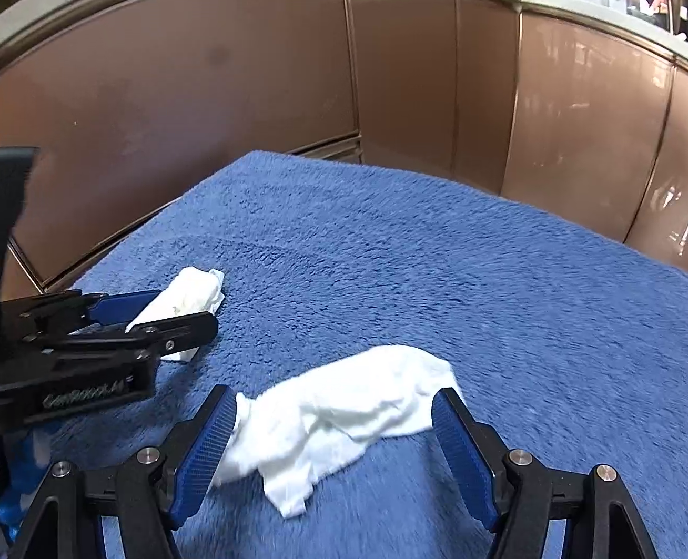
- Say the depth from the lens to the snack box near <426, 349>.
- No snack box in view, so I can't say.
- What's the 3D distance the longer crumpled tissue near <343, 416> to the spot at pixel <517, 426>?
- ~8.4cm
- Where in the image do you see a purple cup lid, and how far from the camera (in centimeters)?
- There isn't a purple cup lid in this view.
